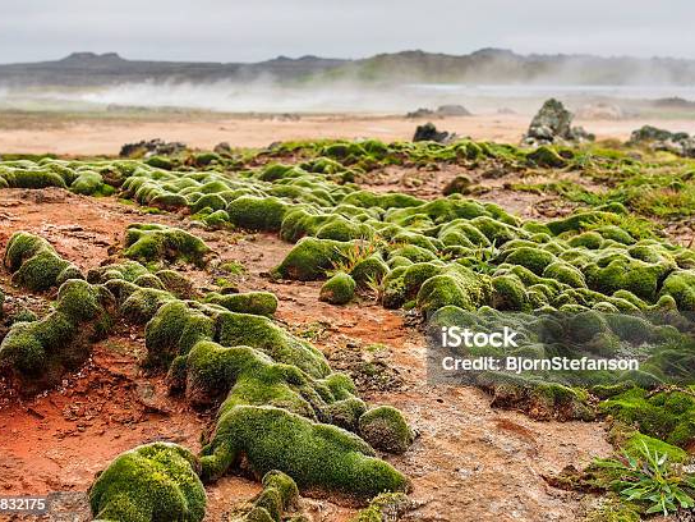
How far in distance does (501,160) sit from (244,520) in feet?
74.9

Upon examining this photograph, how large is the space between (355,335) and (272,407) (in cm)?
320

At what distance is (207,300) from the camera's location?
10555mm

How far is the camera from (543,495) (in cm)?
708

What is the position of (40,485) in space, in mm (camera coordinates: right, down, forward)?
(-2778, 2027, 6815)

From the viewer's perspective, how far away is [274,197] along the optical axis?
1726cm

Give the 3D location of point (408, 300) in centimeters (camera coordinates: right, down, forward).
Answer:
(96, 62, 1185)

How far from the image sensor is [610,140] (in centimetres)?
4562

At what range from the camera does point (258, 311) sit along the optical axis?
34.3 feet

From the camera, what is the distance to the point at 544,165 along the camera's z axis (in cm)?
2768

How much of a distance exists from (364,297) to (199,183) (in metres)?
8.83

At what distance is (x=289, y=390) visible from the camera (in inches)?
307

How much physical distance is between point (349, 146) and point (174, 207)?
11773mm

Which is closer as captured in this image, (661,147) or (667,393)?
(667,393)

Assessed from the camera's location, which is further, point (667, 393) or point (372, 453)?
point (667, 393)

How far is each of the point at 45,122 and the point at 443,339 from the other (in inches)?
2728

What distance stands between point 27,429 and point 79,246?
5550mm

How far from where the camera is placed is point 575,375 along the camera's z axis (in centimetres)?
965

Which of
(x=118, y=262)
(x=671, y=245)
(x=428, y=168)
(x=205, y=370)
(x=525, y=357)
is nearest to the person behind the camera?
(x=205, y=370)

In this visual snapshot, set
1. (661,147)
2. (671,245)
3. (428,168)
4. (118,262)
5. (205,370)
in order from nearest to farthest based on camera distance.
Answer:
(205,370) < (118,262) < (671,245) < (428,168) < (661,147)

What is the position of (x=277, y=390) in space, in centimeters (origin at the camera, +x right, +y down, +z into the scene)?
(-72, 134, 777)

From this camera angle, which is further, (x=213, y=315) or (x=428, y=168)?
(x=428, y=168)

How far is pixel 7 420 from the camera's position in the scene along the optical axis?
26.1ft
